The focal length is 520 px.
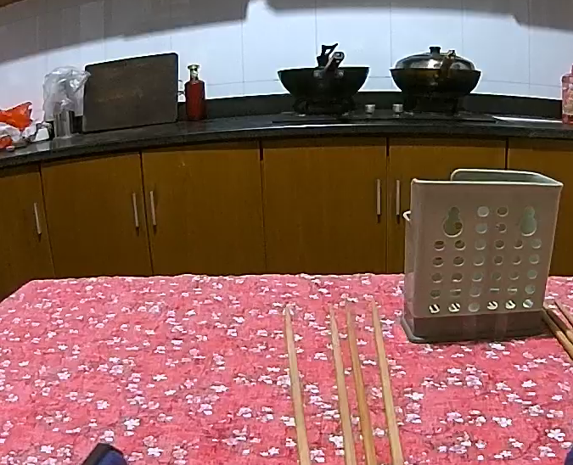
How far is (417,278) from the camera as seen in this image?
1.422ft

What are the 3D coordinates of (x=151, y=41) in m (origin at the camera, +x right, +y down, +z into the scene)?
(-0.584, -0.822, 2.077)

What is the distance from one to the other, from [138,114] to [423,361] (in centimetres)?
191.9

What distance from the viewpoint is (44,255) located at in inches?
67.23

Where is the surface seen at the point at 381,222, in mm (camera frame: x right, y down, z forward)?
(296, -33, 1617)

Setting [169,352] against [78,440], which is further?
[169,352]

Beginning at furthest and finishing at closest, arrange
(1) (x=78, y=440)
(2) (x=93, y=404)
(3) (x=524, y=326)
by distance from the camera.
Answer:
1. (3) (x=524, y=326)
2. (2) (x=93, y=404)
3. (1) (x=78, y=440)

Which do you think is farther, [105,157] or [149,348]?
[105,157]

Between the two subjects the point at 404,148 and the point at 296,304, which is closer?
the point at 296,304

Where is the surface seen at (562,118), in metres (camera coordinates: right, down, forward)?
(1.170, -0.531, 2.003)

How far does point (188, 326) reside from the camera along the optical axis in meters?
0.503

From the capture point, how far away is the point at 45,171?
1.636 m

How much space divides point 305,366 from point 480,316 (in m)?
0.164

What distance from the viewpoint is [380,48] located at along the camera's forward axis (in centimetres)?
202.8

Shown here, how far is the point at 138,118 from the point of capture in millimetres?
2082

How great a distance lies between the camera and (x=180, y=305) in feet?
1.827

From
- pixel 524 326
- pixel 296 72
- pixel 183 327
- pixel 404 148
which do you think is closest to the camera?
pixel 524 326

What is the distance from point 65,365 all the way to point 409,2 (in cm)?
200.2

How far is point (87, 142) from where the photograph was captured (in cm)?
170.3

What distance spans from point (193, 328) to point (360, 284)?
200 millimetres

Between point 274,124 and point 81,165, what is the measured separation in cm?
64.7

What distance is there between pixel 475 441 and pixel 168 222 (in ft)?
4.775

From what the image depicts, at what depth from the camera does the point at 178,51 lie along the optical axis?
2082 millimetres
